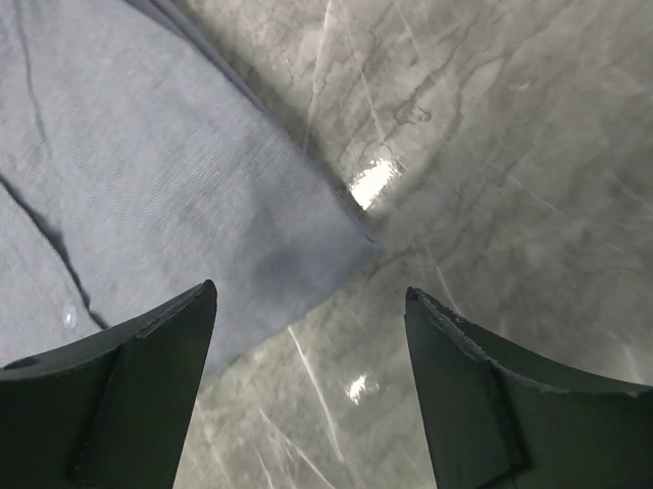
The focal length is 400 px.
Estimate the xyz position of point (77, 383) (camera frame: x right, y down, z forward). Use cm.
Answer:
(-4.3, 2.4, 6.9)

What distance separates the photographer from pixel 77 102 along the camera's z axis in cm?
17.9

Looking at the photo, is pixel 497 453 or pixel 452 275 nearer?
pixel 497 453

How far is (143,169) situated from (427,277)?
12.7 centimetres

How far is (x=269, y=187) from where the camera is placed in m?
0.159

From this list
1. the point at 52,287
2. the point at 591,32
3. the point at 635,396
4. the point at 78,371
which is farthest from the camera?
the point at 52,287

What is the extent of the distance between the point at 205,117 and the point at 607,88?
0.140 meters

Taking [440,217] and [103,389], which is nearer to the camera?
[103,389]

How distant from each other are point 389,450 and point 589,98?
0.163m

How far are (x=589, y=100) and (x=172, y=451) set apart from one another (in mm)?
167

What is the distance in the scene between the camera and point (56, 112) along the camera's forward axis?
0.183m

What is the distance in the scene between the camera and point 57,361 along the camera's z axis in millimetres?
76

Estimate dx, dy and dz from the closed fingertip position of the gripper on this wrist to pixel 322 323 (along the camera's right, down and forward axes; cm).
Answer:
(0.5, 1.7, 3.3)

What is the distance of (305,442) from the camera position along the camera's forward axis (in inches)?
7.93

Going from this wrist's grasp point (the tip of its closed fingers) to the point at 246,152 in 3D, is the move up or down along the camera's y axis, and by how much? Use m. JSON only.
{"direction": "up", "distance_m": 0.055}

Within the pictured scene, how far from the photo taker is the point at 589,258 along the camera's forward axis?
137 millimetres

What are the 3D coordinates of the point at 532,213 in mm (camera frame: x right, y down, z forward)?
(73, -12, 141)

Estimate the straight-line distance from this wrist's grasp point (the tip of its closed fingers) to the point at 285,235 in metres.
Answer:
0.029

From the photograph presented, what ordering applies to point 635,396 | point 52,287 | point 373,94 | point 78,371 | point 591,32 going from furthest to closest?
point 52,287 > point 373,94 > point 591,32 > point 78,371 > point 635,396

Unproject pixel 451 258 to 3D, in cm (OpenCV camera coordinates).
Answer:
(4.9, 0.4, 15.5)

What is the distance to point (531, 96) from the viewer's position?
0.133 metres

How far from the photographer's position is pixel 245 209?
0.163 m

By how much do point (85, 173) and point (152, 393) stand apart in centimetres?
13.0

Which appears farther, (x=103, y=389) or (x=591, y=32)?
(x=591, y=32)

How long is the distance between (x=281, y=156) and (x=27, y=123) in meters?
0.132

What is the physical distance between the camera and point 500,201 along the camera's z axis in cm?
14.4

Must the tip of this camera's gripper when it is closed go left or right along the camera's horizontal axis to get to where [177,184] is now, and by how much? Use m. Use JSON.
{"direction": "left", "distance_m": 0.056}
